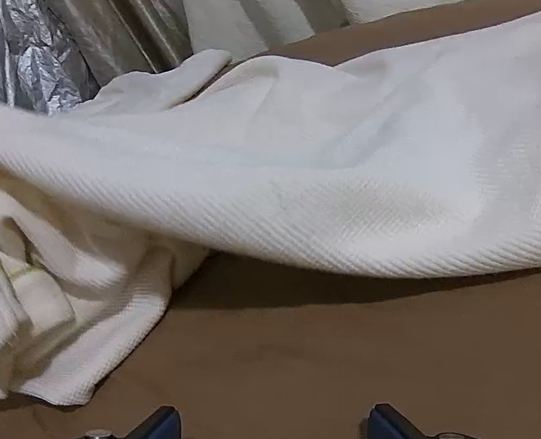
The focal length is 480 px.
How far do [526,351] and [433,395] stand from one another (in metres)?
0.036

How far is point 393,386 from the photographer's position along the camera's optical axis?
0.156 metres

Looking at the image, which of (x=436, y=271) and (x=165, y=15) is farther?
(x=165, y=15)

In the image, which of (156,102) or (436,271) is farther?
(156,102)

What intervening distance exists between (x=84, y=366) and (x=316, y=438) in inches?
5.20

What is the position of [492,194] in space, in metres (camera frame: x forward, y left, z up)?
(0.192, -0.093, 0.013)

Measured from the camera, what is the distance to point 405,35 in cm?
48.0

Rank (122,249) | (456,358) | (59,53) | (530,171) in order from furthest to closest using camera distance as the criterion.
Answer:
(59,53)
(122,249)
(530,171)
(456,358)

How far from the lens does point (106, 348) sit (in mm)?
232

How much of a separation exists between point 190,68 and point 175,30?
658mm

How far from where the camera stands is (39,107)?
3.632 feet

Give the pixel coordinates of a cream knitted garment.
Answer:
(410,147)

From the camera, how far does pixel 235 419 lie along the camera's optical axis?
0.570ft

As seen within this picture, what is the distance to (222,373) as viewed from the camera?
0.197m

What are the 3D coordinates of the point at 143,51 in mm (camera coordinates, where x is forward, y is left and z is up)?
(1261, 341, 472)

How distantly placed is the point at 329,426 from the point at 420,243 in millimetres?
79

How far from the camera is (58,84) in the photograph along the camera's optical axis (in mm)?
1130

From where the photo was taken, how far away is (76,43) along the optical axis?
3.770 feet
